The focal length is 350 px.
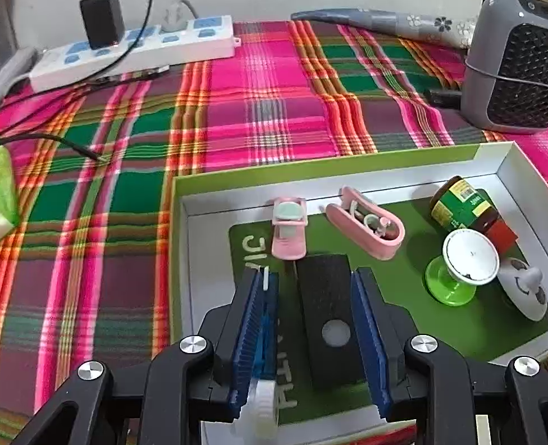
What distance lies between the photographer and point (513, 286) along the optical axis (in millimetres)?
154

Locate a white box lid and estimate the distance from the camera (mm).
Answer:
(524,178), 202 mm

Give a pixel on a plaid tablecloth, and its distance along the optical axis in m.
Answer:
(249, 111), 0.272 m

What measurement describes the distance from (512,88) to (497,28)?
0.176ft

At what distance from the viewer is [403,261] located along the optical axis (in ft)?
0.624

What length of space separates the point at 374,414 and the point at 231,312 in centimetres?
9.8

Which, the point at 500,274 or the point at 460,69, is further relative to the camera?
the point at 460,69

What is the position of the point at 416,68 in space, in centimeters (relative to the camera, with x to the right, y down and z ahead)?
(15.9, -17.2, 33.8)

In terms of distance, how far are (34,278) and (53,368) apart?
0.210ft

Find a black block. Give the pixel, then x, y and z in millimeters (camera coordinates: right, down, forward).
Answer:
(326,327), at (22, 47, 147)

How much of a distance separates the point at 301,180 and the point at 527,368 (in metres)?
0.160

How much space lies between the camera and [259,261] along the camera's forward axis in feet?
0.633

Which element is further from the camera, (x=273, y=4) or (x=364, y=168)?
(x=273, y=4)

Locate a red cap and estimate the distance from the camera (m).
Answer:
(501, 236), 0.167 m

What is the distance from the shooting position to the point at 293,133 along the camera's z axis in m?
0.262

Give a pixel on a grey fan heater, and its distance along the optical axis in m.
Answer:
(518, 66), 0.204 m

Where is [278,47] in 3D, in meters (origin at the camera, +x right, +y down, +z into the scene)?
(0.002, -0.199, 0.360)

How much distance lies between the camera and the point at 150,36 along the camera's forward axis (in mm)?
335

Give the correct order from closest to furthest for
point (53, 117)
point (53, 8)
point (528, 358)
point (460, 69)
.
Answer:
point (528, 358)
point (53, 117)
point (460, 69)
point (53, 8)

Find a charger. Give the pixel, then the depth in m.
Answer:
(102, 19), 0.296 m

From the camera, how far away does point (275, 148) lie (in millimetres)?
251

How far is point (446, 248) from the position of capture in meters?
0.159

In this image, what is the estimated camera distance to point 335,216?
19.9cm
